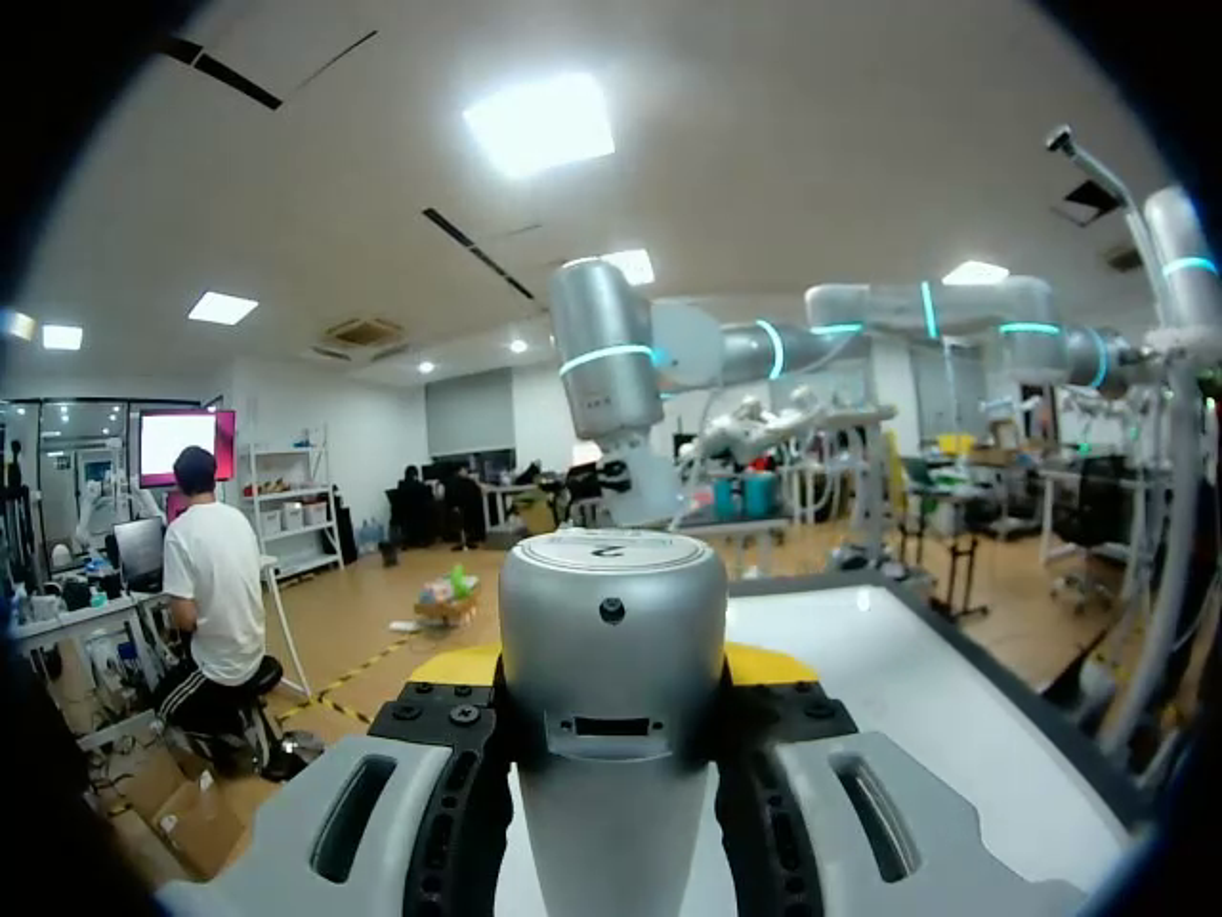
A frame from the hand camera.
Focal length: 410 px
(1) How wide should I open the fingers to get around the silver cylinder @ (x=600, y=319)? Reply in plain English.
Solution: A gripper closing on the silver cylinder @ (x=600, y=319) needs an opening of about 3.6 inches.
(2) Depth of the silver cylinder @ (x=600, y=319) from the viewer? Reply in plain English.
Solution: Seen from the camera, the silver cylinder @ (x=600, y=319) lies at a depth of 15.1 inches.
